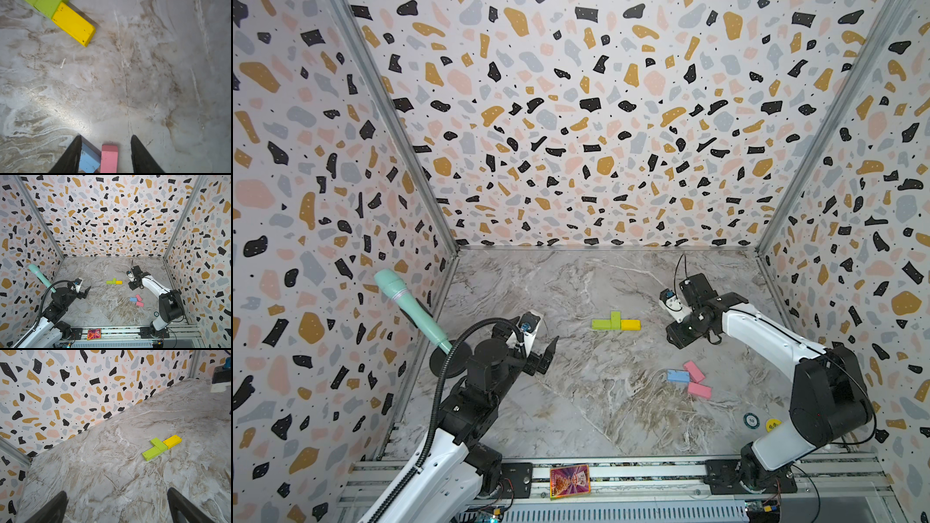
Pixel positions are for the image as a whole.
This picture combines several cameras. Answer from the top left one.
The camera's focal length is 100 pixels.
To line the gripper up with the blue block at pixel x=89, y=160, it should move 3.1 cm left and 9.4 cm down.
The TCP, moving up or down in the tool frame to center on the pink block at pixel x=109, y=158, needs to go 9.3 cm down.
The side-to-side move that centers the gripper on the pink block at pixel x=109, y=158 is 0.4 cm right.
